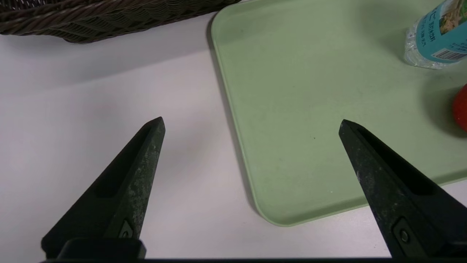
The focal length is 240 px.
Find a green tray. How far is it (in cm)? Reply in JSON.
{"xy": [315, 70], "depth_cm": 28.6}
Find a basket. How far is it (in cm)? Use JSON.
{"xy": [56, 20], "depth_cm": 19.4}
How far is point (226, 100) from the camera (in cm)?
28.5
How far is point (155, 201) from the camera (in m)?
0.271
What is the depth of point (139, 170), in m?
0.089
